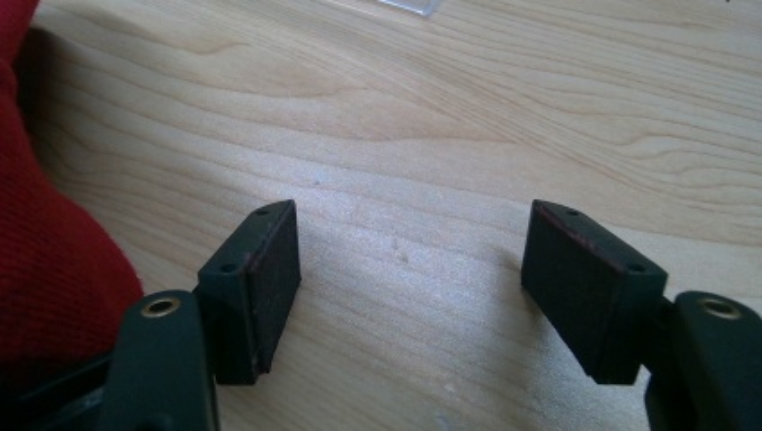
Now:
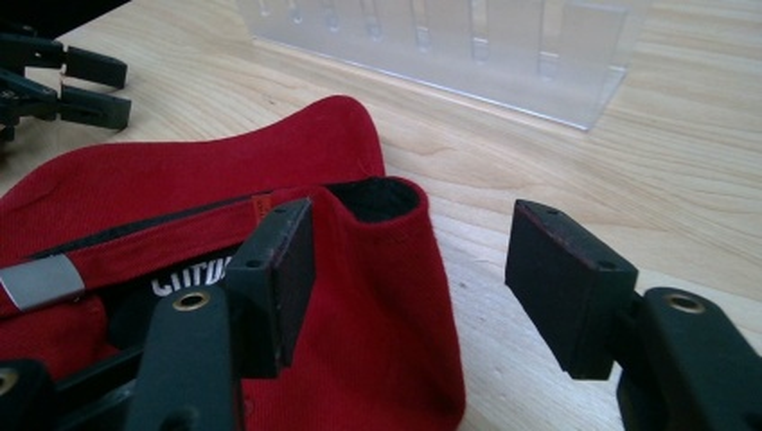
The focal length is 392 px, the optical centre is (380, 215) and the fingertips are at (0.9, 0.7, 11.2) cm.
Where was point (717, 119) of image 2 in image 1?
[575, 3]
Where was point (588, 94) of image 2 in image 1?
out of view
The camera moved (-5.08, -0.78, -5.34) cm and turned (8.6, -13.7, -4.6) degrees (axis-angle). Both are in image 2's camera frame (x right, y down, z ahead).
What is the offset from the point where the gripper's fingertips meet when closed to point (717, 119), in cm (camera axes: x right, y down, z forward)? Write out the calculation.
Match in image 1: (575, 3)
Lens distortion: small
Corrected for the turn = (575, 3) rotated by (-8.6, 13.7, 4.6) degrees = (707, 67)
Disparity in y = 67 − 119 = -52 px
Pixels from centre = 67 − 215 = -148 px
Depth = (focal length × move down − pixels from centre × move ahead) / disparity = (392 × (-0.78) − (-148) × (-5.34)) / (-52) = (-305.76 − 790.32) / (-52) = -1096.08 / (-52) = 21.1 cm
Right of the camera ≈ 18.4 cm
Down from the camera ≈ -5.2 cm
From the fingertips = (right, down, depth) − fingertips = (18.4, -5.2, 21.1) − (0.9, 0.7, 11.2) = (17.5, -5.9, 9.9) cm
Between the fingers? no
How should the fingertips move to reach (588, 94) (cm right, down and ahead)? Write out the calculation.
Match in image 1: out of view, so can't triangulate
Depth by eye ≈ 20.0 cm
Right of the camera = (x − centre x) × depth / focal length = (588 − 380) × 20.0 / 392 = 10.6 cm
Down from the camera = (y − centre y) × depth / focal length = (94 − 215) × 20.0 / 392 = -6.2 cm
From the fingertips = (right, down, depth) − fingertips = (10.6, -6.2, 20.0) − (0.9, 0.7, 11.2) = (9.7, -6.9, 8.8) cm
Between the fingers? no
